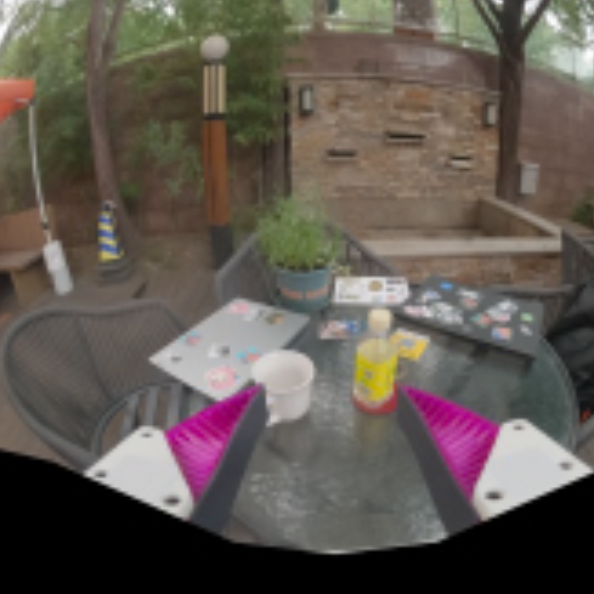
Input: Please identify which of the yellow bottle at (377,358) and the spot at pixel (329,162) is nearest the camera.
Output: The yellow bottle at (377,358).
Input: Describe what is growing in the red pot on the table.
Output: The pot is actually blue, and a leafy green plant is growing in it.
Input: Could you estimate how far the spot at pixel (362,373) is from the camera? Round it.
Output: 49 centimetres.
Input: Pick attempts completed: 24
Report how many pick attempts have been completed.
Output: 24 pick attempts have been completed.
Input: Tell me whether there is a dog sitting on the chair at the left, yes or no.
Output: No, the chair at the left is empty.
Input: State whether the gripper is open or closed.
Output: The gripper is open.
